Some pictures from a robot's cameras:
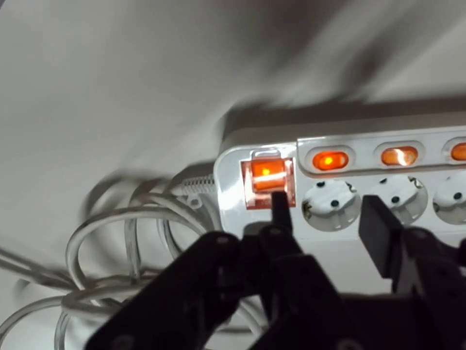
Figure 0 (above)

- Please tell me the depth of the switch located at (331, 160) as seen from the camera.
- I'd say 21.9 centimetres.
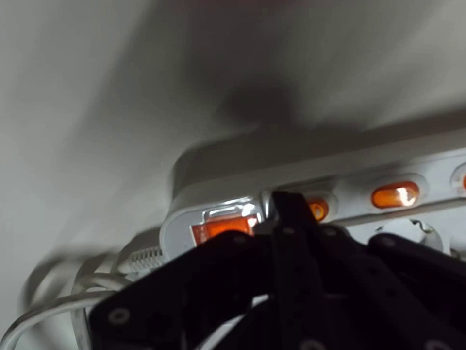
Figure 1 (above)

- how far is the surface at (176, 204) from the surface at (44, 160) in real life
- Estimated: 9.0 centimetres.
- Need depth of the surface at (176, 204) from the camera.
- Roughly 18.3 centimetres.
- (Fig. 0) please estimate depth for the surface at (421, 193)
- 22.5 centimetres.
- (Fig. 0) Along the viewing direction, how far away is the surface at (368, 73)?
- Somewhere near 22.9 centimetres.
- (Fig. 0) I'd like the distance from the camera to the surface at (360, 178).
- Approximately 22.2 centimetres.
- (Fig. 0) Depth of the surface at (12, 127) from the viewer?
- 27.8 centimetres, roughly.
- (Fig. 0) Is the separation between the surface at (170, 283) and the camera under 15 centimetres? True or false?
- True.
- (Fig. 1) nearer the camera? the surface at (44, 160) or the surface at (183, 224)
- Going with the surface at (183, 224).
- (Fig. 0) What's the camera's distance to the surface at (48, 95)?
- Close to 26.4 centimetres.
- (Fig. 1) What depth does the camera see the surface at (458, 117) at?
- About 19.4 centimetres.
